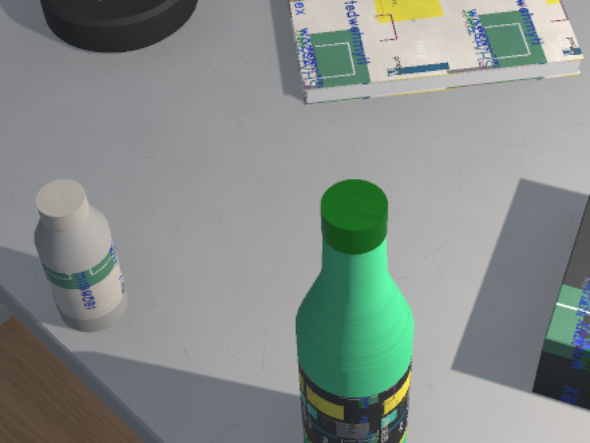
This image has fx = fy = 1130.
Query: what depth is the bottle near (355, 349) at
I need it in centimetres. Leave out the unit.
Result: 54.9
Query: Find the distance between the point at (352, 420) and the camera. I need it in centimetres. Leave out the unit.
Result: 59.2
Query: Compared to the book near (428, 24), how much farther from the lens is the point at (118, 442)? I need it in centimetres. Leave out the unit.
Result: 82.8
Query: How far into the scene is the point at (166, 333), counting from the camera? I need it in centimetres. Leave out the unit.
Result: 74.2
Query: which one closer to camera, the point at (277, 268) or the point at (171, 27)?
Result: point at (277, 268)
